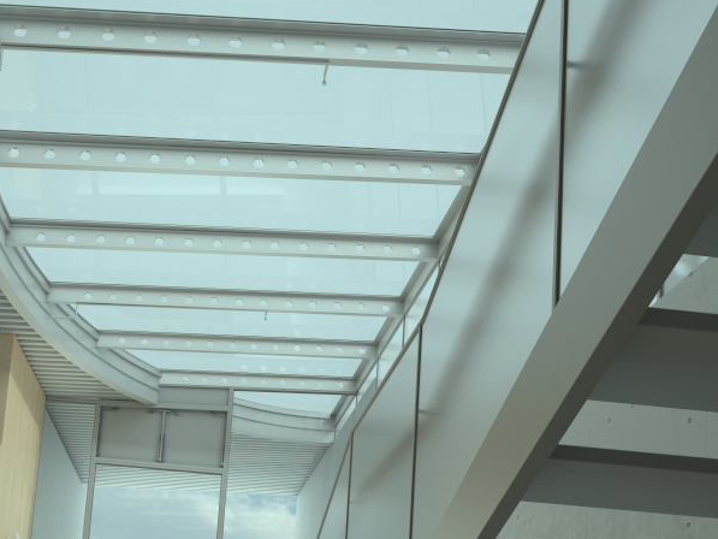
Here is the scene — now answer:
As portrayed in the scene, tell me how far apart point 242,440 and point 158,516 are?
1741 mm

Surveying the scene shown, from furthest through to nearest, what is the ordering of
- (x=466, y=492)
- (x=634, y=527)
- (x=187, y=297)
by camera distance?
1. (x=187, y=297)
2. (x=634, y=527)
3. (x=466, y=492)

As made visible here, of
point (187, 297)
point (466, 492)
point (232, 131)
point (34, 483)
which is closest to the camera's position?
point (466, 492)

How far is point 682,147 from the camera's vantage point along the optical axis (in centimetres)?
189

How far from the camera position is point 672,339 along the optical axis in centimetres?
222

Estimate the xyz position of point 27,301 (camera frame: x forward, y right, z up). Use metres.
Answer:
(11.54, -3.71, -0.32)

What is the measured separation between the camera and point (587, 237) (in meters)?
2.32

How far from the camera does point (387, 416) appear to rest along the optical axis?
4358 mm

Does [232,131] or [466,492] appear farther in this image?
[232,131]

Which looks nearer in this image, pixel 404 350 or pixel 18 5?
pixel 404 350

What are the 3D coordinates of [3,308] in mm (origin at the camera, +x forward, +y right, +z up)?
(11668, -4035, -400)

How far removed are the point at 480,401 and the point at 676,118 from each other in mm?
1199

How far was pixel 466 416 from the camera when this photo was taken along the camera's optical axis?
10.1 ft

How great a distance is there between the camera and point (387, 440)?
169 inches

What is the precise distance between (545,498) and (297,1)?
5.50 meters

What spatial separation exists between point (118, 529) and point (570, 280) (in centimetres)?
1340

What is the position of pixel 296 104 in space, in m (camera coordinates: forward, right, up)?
(8.95, -0.52, 1.28)

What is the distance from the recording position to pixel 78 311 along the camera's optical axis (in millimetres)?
13211

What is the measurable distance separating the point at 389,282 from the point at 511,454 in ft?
32.8

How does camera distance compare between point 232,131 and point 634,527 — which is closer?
point 634,527

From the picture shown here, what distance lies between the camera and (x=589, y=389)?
7.25ft

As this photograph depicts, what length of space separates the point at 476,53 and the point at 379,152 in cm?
168

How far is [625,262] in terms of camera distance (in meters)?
2.04
